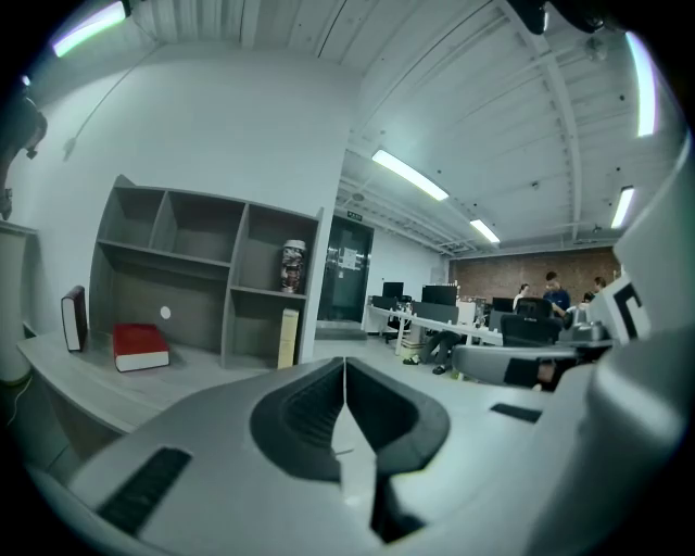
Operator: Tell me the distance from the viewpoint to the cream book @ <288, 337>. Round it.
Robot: Depth: 0.5 meters.
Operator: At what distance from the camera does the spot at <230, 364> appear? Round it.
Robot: It's 0.4 meters away.
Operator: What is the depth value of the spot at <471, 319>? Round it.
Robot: I'd estimate 1.6 meters.
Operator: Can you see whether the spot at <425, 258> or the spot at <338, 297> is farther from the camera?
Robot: The spot at <425, 258> lies farther out.
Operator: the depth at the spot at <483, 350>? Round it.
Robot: It's roughly 0.1 meters from the lens.
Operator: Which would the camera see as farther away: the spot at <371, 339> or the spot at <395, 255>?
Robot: The spot at <395, 255> is further away.
